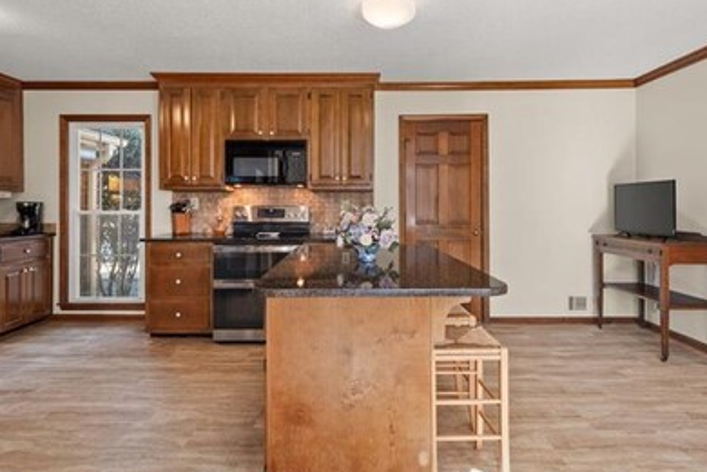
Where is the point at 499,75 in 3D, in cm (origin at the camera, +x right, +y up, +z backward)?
(138, 154, -478)

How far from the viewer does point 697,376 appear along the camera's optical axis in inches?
142

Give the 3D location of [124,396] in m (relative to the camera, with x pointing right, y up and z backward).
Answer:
(-1.44, -1.00, -3.15)

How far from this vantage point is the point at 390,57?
13.6ft

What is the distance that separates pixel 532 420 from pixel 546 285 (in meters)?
2.53

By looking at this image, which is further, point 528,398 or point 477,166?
point 477,166

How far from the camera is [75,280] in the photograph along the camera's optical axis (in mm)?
5097

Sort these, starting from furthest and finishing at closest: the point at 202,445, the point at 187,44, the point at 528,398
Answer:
the point at 187,44 → the point at 528,398 → the point at 202,445

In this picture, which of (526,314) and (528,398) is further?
(526,314)

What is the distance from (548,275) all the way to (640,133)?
1659 mm

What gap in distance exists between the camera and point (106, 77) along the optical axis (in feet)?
15.6

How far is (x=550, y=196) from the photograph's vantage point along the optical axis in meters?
5.11

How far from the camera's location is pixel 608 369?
3.75 m

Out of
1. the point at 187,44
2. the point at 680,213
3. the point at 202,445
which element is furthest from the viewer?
the point at 680,213

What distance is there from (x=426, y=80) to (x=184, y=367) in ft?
11.1

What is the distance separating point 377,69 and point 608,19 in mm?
1886

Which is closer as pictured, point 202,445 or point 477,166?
point 202,445

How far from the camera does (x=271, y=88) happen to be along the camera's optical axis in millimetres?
4654

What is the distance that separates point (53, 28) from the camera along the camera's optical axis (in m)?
3.40

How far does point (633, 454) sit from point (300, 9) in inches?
119

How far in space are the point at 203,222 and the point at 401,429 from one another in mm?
3663

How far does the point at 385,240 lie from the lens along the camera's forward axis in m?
2.61

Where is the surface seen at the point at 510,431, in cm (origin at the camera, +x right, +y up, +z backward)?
(81, -101, -270)
